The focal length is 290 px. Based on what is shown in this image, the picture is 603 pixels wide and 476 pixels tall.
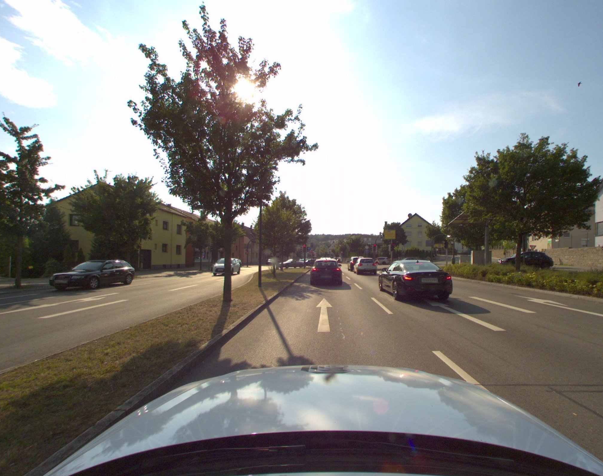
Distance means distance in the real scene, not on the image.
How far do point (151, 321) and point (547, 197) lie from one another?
54.8 ft

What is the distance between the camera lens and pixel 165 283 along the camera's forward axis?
1836 cm

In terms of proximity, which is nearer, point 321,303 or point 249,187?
point 249,187

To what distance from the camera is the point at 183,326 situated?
5.87 m

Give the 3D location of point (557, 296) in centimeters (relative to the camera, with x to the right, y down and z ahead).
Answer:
(923, 207, 968)

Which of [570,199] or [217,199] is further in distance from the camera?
[570,199]

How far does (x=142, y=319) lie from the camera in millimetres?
7296

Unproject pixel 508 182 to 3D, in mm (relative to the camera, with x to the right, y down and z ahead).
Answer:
(10341, -2708, 13922)

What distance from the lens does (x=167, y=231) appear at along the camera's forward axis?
3736cm

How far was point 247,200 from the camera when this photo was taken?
900 centimetres

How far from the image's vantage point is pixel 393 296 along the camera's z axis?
1071 cm

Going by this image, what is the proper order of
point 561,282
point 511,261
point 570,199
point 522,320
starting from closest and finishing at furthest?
point 522,320 < point 561,282 < point 570,199 < point 511,261

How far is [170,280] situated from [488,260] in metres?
23.0

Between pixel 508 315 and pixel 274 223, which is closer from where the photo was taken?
pixel 508 315

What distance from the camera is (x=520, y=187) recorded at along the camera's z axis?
1410 centimetres

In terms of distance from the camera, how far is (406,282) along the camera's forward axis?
8897mm

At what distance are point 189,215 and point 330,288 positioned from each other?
42014 millimetres

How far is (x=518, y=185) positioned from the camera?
1392cm

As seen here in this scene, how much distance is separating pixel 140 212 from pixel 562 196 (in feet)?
89.5

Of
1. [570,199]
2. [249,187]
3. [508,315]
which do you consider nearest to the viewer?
[508,315]

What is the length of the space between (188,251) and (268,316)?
4123 centimetres

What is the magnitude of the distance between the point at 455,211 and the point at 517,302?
17.8 m

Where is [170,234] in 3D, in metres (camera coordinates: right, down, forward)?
(-16.52, -0.38, 38.02)
